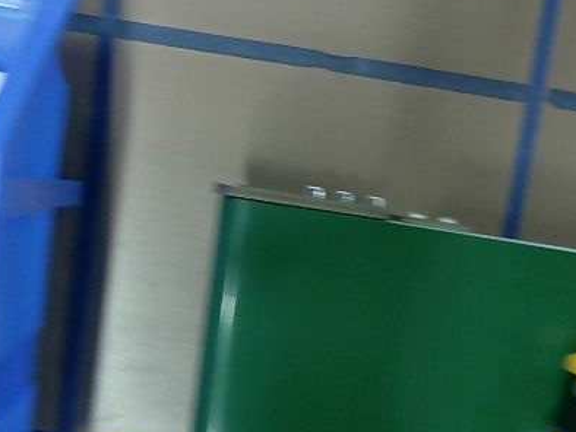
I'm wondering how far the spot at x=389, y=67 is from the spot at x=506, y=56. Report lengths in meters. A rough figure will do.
Roughly 0.07 m.
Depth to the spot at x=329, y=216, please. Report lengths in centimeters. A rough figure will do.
Roughly 32 cm.
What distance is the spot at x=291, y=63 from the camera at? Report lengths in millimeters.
Roughly 384 mm.
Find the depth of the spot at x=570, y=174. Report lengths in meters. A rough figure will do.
Roughly 0.40 m.
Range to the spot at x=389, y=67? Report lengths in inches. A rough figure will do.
Roughly 15 in.
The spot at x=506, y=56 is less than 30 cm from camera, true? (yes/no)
No.
